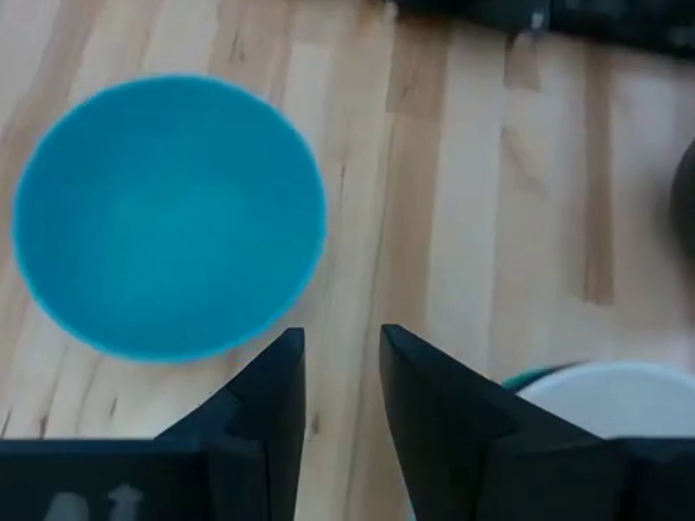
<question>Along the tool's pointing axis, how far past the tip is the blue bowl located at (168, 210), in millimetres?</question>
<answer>190</answer>
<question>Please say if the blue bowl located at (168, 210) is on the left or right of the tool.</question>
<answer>left</answer>
